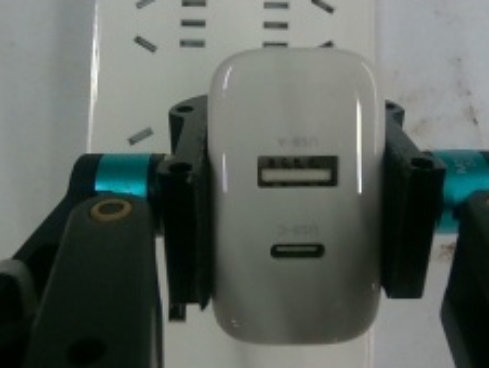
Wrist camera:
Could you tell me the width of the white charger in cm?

About 3.3 cm

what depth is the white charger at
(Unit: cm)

About 9.4 cm

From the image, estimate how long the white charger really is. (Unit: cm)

About 5.9 cm

